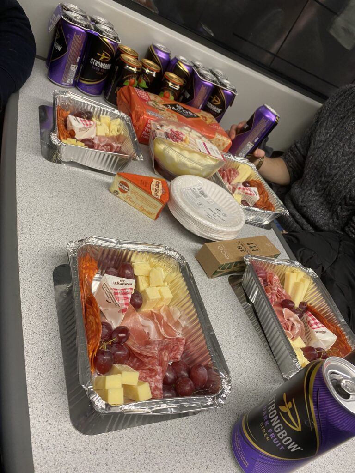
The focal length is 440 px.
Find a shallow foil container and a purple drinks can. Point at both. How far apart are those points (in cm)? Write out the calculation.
Shallow foil container: pixel (181, 300), depth ≈ 52.5 cm
Purple drinks can: pixel (67, 49), depth ≈ 71.5 cm
Gap in the image plane ≈ 42.5 cm
Depth gap = 71.5 − 52.5 = 19.0 cm
Straight-line distance = √(gap in the image plane² + depth gap²) = √(42.5² + 19.0²) = 46.6 cm
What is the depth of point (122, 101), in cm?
77.7
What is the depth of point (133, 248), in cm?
53.0
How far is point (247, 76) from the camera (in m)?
1.021
